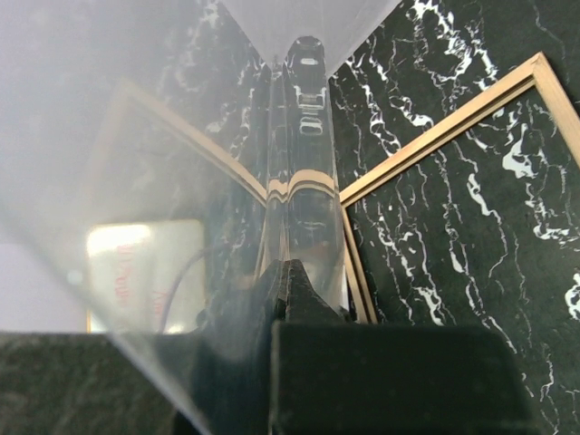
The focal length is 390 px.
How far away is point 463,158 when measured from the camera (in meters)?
0.457

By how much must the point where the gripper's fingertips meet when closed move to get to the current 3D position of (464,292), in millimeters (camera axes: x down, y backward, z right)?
(68, -298, 206)

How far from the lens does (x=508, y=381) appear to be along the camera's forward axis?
3.1cm

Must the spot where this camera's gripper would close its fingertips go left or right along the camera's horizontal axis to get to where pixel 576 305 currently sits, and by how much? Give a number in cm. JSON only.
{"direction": "right", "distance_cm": 27.3}

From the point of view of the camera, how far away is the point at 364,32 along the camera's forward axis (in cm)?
58.6

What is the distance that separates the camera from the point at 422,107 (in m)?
0.505

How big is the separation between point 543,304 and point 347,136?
0.358m

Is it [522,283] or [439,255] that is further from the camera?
[439,255]

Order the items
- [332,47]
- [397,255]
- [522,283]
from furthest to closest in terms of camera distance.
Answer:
1. [332,47]
2. [397,255]
3. [522,283]

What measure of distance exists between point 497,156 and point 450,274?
0.145m

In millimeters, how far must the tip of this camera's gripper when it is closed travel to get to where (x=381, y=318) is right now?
434

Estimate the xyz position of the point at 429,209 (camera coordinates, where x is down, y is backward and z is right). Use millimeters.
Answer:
(-10, -491, 176)

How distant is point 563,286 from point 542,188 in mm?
99

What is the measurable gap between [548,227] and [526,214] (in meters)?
0.025

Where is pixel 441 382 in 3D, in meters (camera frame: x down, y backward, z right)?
(0.013, -0.030, 0.012)

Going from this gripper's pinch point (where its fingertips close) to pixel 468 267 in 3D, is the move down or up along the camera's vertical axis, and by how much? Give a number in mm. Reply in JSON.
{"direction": "down", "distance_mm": 39}

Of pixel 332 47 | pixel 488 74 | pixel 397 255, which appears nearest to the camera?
pixel 488 74

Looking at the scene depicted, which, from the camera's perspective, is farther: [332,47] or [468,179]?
[332,47]

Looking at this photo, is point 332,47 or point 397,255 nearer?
point 397,255

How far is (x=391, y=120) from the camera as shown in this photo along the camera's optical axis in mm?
548

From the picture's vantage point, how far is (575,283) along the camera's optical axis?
14.13 inches

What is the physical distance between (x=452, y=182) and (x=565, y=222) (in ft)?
0.425

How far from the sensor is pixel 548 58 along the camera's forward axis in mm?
387

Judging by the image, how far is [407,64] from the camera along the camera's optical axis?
0.530 metres

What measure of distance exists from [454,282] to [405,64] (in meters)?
0.297

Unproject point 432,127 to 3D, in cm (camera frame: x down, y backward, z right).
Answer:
(-11.4, -49.2, 18.1)

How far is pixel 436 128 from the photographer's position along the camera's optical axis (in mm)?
476
